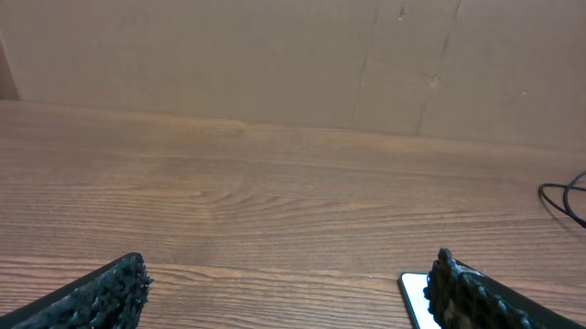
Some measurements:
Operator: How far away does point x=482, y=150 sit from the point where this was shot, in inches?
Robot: Close to 23.8 in.
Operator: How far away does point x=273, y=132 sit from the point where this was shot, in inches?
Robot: Close to 22.8 in.
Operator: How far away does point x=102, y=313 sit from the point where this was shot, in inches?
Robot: Close to 2.9 in.
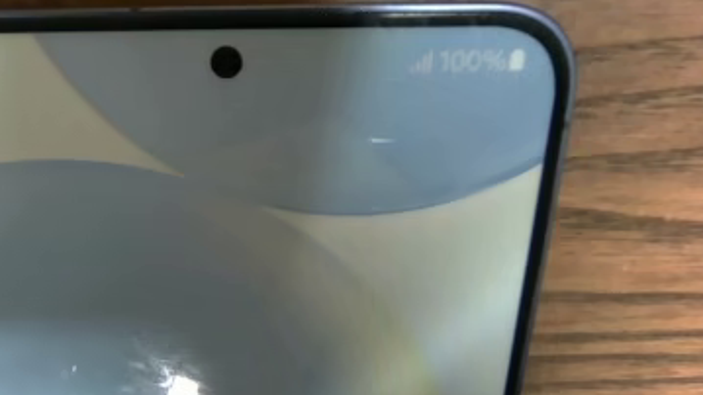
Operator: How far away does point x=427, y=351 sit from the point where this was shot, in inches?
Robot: Close to 3.3 in.
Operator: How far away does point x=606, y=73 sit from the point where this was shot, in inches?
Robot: Close to 3.3 in.
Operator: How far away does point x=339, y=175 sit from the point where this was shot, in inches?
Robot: Close to 2.9 in.
